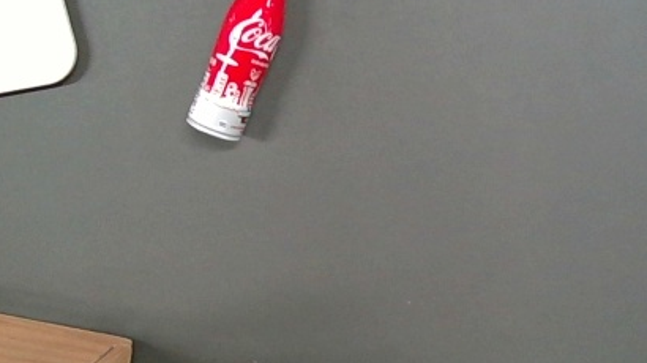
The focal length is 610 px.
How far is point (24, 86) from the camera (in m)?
0.599
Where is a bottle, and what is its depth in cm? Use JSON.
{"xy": [250, 35], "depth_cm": 54.8}
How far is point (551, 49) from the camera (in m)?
0.591
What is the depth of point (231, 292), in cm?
64.2
